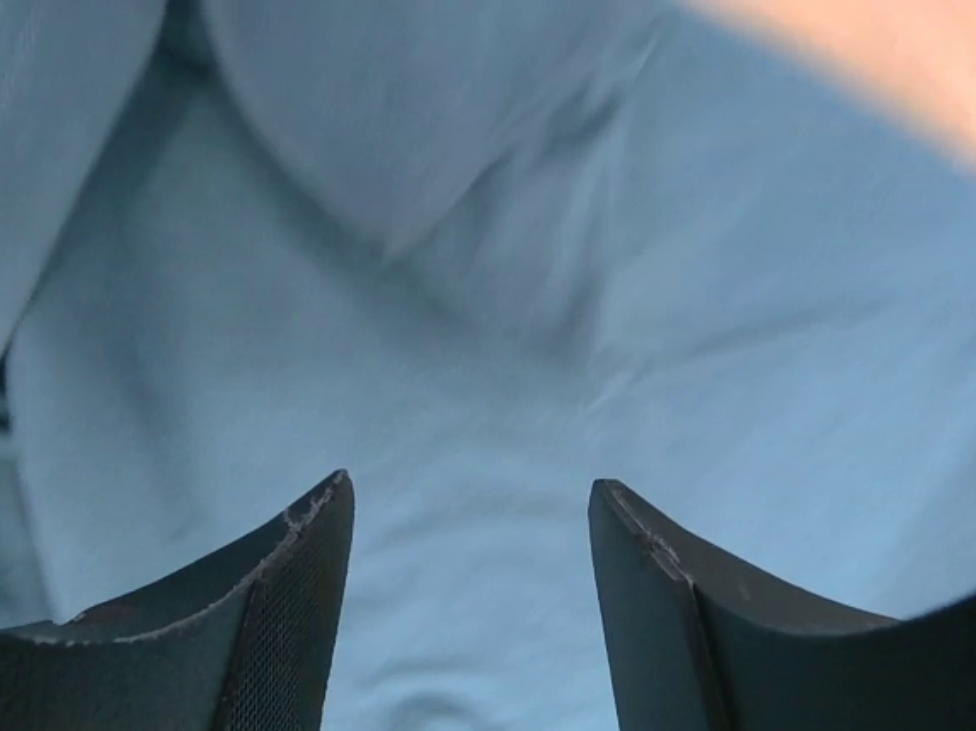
Should the end effector go left or right so it's aligned with the cloth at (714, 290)? Tell me briefly.
Should be right.
Robot, how far forward along the tool axis is the cloth from your fingertips? Tell me briefly.
Roughly 81 millimeters ahead of the tips.
